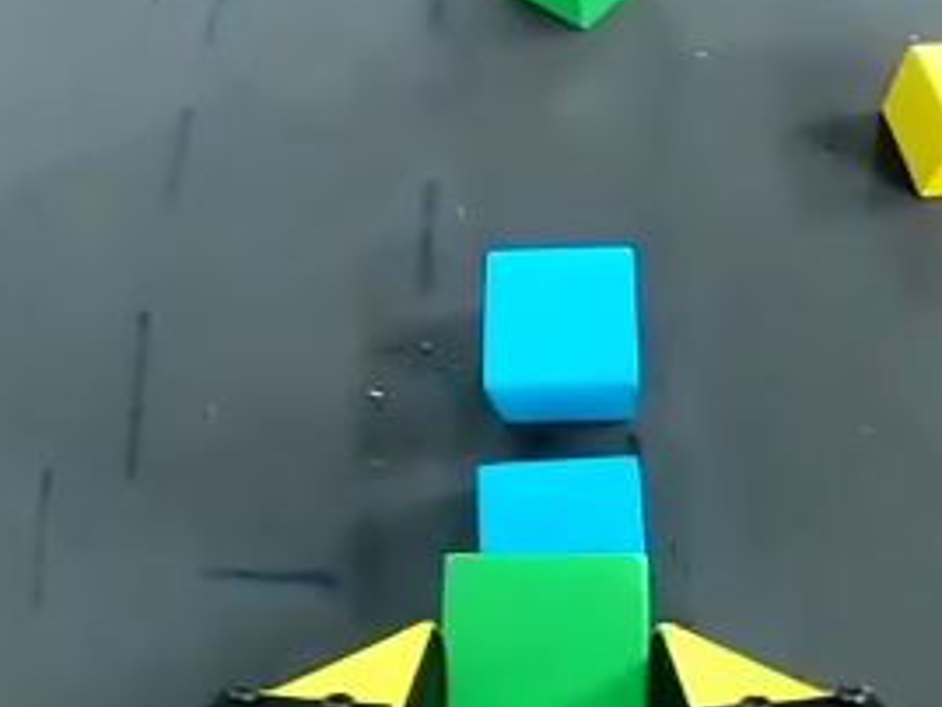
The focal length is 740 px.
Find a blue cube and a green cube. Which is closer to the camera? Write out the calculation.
Blue cube: pixel (562, 358), depth ≈ 14.3 cm
Green cube: pixel (548, 635), depth ≈ 9.6 cm
Depths: 9.6 < 14.3
Closer: green cube
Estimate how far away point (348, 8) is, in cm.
21.8
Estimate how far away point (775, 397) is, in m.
0.167
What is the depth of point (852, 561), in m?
0.153
